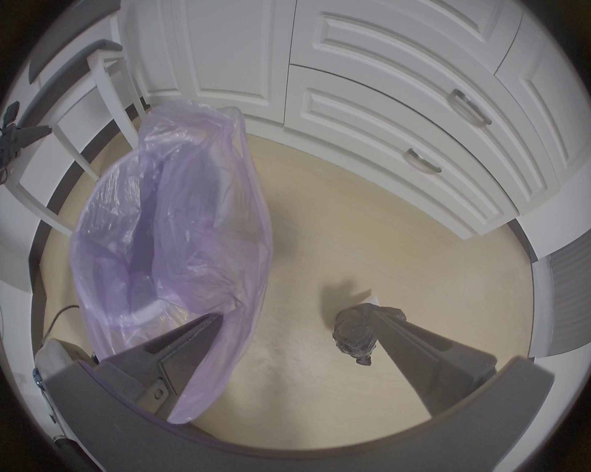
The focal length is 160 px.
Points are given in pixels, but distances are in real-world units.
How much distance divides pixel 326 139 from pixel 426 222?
0.434 meters

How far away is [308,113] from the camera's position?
360 millimetres

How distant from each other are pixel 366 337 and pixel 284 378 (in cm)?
21.7

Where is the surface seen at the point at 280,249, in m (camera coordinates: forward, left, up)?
(0.372, 0.034, -0.031)

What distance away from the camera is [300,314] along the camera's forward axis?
32.0 centimetres

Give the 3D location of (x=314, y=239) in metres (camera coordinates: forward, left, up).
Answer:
(0.389, -0.046, -0.007)

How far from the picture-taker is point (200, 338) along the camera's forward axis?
0.211 ft

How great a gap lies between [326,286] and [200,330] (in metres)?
0.315

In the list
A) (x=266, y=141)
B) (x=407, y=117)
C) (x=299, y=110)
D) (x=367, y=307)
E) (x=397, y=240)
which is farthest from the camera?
(x=266, y=141)

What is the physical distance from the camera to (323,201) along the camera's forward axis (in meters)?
0.434

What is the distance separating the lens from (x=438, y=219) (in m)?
0.455

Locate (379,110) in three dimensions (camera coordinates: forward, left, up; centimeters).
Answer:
(27.7, -19.1, 28.6)

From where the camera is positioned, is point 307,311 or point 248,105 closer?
point 307,311

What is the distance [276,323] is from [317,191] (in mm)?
353

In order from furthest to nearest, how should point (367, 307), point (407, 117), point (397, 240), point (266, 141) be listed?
point (266, 141)
point (397, 240)
point (407, 117)
point (367, 307)

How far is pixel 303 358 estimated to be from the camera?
0.935 ft

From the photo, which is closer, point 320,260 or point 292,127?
point 320,260

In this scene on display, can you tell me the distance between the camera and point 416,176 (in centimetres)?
37.0

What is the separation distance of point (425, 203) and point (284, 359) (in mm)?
605

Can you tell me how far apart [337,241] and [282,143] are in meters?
0.380

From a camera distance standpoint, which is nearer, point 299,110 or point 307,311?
point 307,311

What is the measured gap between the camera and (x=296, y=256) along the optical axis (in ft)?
1.211

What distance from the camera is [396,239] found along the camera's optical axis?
1.367 feet
